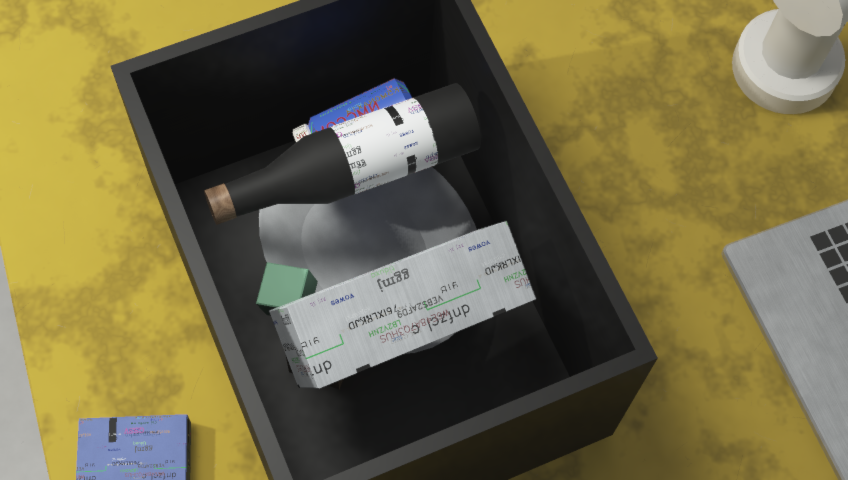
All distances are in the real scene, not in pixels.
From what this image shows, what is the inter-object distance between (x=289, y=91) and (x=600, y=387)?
41.6cm

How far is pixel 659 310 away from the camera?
128.8 cm

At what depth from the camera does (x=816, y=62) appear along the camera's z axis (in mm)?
1326

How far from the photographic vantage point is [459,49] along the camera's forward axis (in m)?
1.20

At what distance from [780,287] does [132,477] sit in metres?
0.62

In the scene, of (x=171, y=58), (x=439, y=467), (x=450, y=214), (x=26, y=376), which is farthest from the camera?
(x=26, y=376)

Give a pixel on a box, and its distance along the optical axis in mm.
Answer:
(402, 306), 1084 mm

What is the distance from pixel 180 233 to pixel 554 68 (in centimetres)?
48.6

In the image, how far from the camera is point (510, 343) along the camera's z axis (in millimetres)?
1267

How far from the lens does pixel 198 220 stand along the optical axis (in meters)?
1.31

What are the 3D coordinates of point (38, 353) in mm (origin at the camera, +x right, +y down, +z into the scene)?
(-353, 104, 1253)

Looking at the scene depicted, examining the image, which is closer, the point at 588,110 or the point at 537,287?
the point at 537,287

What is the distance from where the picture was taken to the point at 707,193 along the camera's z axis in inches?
52.66

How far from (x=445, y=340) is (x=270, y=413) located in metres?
0.17

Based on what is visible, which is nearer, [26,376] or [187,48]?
[187,48]

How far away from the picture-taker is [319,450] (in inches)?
48.10

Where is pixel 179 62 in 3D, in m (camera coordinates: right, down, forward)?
(-0.203, -0.147, 1.137)

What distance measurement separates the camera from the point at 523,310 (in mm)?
1280
